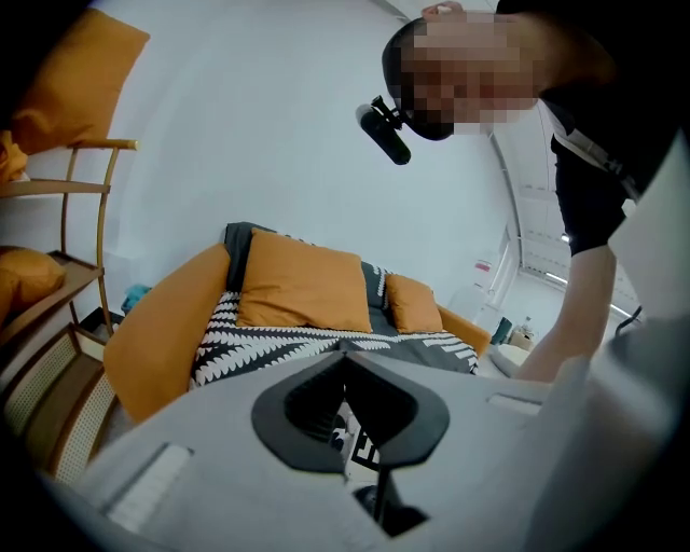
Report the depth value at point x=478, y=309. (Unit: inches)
60.7 inches, roughly.
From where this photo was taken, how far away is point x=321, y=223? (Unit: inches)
Approximately 32.7 inches.
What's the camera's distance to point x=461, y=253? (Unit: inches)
The camera is 62.2 inches from point x=461, y=253.
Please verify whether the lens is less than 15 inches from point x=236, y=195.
No.
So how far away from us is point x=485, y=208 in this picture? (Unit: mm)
The camera is 1627 millimeters from point x=485, y=208.
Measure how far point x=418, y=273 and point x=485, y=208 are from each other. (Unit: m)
Approximately 1.483 meters.
